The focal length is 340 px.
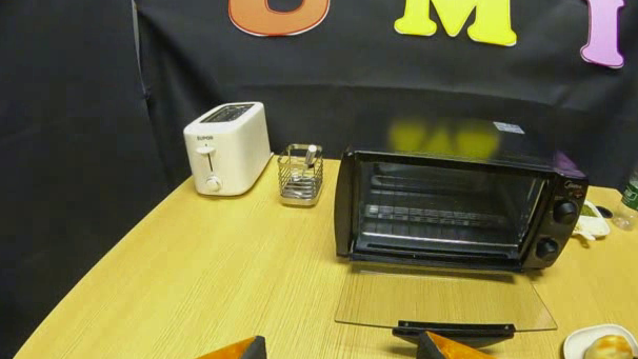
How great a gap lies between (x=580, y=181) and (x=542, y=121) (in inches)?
20.93

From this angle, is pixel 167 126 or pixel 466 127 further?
pixel 167 126

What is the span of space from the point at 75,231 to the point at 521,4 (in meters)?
1.317

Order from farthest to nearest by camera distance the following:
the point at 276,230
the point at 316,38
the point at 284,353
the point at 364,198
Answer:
the point at 316,38 → the point at 276,230 → the point at 364,198 → the point at 284,353

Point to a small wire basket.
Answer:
(301, 175)

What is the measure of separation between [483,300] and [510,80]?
650 mm

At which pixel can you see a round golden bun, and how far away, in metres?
[605, 356], 0.211 metres

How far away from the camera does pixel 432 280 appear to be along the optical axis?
1.387 ft

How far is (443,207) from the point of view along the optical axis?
51.1cm

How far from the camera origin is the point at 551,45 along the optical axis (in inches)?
26.08

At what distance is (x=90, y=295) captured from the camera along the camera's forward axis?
0.383 m

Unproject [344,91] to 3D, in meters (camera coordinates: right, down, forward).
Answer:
(0.061, -0.254, 0.823)

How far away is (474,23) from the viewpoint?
2.287 ft

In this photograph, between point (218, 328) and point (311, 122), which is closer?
point (218, 328)

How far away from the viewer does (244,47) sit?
0.806 m

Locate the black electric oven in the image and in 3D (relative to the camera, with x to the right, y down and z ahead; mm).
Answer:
(458,203), at (229, 43, 518)

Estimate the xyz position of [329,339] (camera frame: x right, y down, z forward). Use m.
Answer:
(0.008, 0.207, 0.346)

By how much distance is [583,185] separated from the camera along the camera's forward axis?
327 millimetres

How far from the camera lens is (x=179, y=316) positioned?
1.217ft

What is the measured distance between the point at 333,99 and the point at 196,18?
1.507 ft

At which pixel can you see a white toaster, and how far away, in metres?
[226, 147], 0.588 metres
